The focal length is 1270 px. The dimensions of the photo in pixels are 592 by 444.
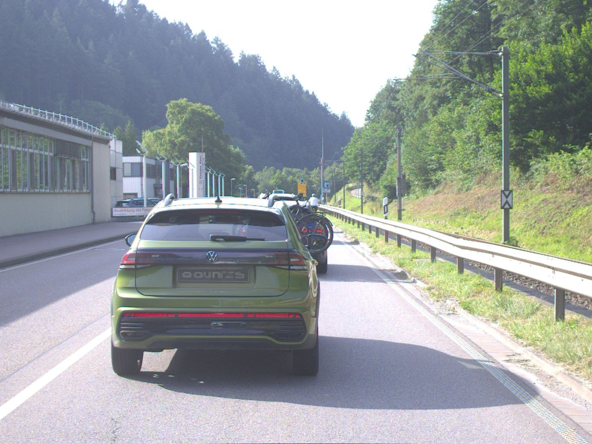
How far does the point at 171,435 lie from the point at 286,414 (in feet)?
3.75

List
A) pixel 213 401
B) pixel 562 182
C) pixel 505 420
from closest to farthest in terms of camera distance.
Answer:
1. pixel 505 420
2. pixel 213 401
3. pixel 562 182

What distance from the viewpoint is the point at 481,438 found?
8.13 metres

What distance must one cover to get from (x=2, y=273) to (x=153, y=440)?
1669 centimetres

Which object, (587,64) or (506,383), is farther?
(587,64)

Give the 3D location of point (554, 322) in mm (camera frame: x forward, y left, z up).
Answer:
(13480, -2752, -1066)

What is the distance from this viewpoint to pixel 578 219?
53780 millimetres

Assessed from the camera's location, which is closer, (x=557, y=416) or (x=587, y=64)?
(x=557, y=416)

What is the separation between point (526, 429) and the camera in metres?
8.35

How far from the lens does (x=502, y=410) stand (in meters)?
9.22

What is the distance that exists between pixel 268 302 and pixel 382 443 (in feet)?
6.23

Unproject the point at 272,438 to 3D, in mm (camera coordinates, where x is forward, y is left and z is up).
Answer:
(8182, 150, -1386)

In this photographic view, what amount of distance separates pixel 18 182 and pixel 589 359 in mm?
33266

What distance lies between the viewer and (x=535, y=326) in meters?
13.7

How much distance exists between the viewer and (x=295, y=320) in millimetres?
9562

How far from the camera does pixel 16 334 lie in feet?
45.9

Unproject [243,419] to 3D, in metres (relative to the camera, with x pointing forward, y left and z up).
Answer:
(8.96, 0.37, -1.39)

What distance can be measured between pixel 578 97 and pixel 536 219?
49.7ft

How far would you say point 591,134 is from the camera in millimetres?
73520

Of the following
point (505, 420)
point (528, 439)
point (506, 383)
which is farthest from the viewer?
point (506, 383)

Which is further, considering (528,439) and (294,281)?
(294,281)

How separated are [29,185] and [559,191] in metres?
32.2

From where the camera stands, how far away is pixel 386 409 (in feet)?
30.1
